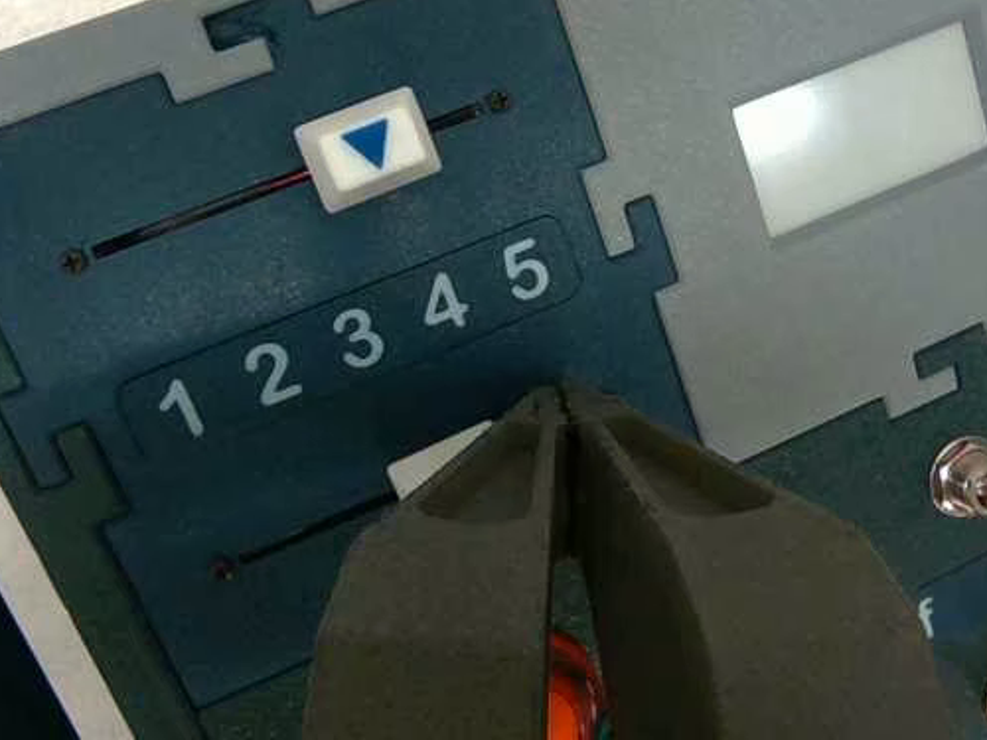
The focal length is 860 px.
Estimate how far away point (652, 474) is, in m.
0.10
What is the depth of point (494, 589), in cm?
7.4
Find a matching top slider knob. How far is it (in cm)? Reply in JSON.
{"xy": [364, 150], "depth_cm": 12.2}
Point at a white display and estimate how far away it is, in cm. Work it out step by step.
Pixel: (863, 129)
Edge pixels: (841, 67), (889, 190)
Size in the image = √((889 - 841)² + (190 - 67)²) = 132 px
Physical size ≈ 2.5 cm
Distance = focal length × physical size / size in the image = 860 × 2.5 / 132 = 16.3 cm
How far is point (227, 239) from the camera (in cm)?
13.4
